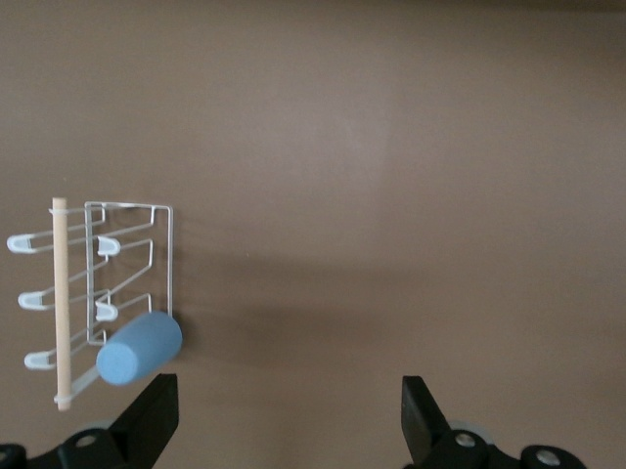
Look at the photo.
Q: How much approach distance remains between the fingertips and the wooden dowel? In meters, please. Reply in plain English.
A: The remaining forward travel before the fingers are even with the wooden dowel is 0.267 m.
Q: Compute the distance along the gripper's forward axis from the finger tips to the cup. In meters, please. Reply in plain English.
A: The approach-axis offset between the TCP and the cup is 0.305 m.
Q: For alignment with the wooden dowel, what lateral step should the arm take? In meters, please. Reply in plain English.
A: The lateral shift required before the jaws line up with the wooden dowel is 0.285 m left.
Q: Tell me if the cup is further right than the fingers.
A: no
